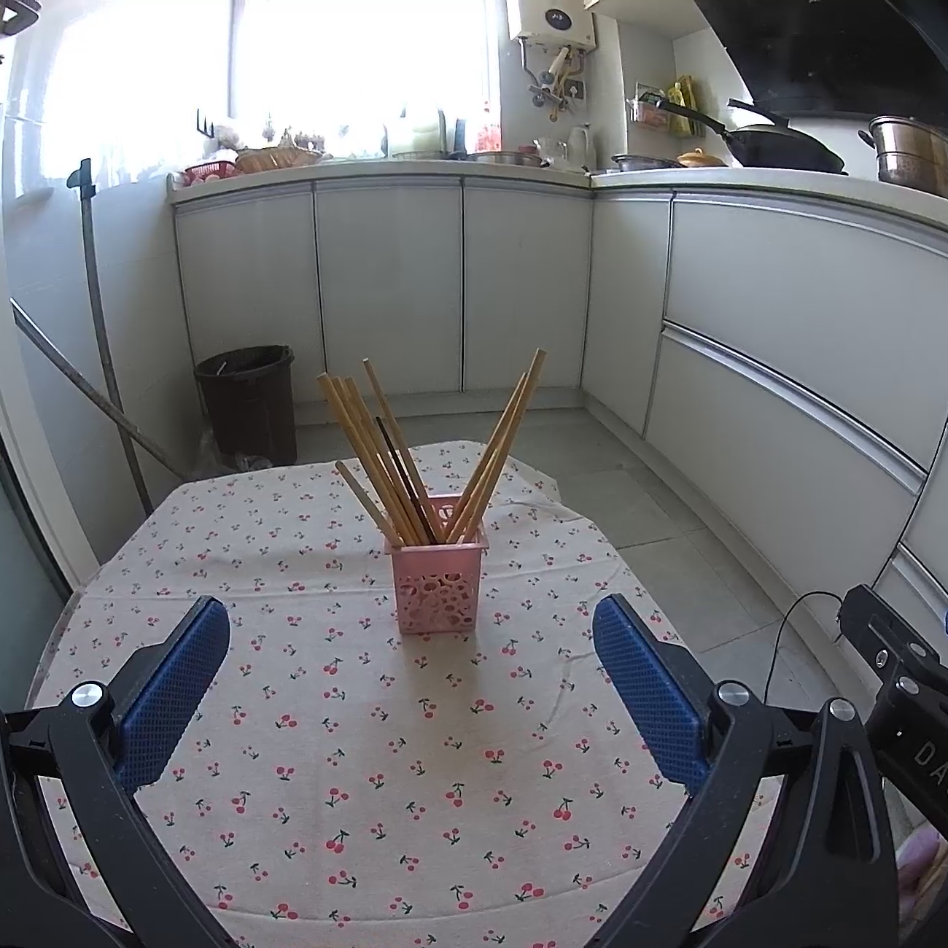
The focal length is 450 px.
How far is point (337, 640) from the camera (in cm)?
38.2
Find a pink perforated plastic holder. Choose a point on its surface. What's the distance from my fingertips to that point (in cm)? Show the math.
Where the fingertips would meet: pixel (412, 593), depth: about 13.1 cm
Pink perforated plastic holder: pixel (435, 580), depth: about 35.2 cm
Forward = object depth - fingertip depth = 35.2 - 13.1 = 22.1 cm
Right of the fingertips: about 1.8 cm
Down from the fingertips: about 4.8 cm
Straight-line distance = sqrt(forward^2 + right^2 + down^2) = sqrt(22.1^2 + 1.8^2 + 4.8^2) = 22.7 cm
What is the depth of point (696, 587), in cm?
74.4
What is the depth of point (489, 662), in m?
0.36
